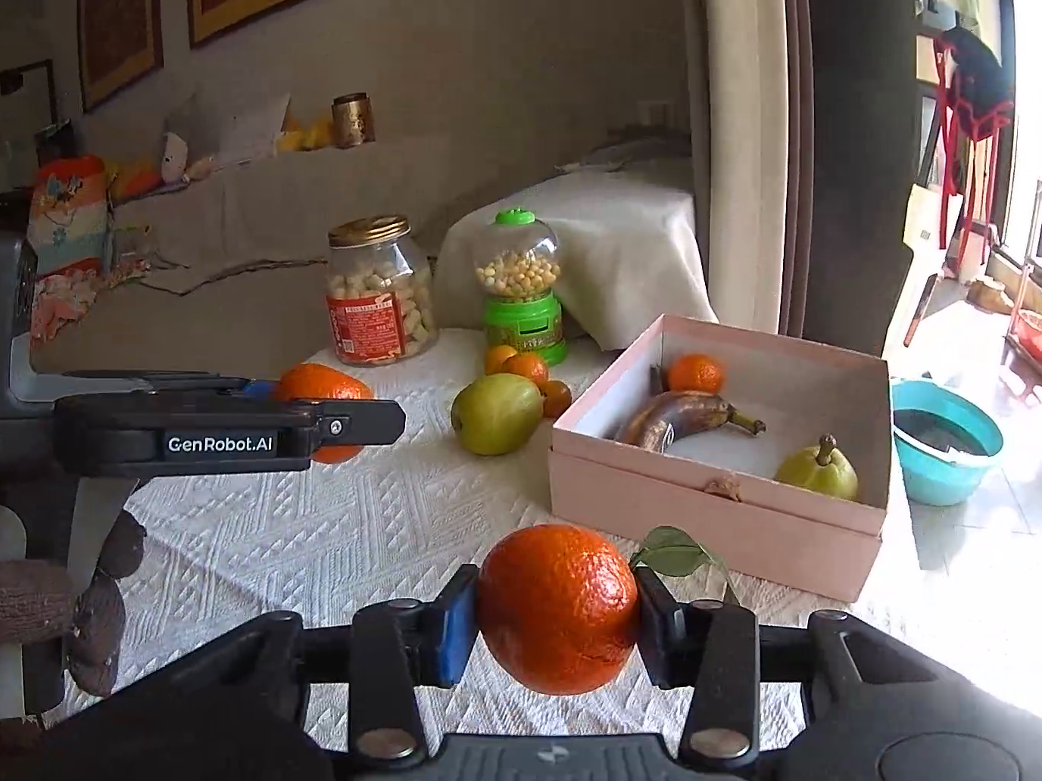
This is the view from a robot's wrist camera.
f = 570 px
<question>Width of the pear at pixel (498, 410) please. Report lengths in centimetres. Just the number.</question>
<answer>6.8</answer>
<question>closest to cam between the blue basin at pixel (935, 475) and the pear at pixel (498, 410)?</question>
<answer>pear</answer>
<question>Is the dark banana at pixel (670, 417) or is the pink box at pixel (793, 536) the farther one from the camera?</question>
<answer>dark banana</answer>
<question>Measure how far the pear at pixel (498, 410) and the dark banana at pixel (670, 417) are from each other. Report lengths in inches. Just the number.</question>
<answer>4.8</answer>
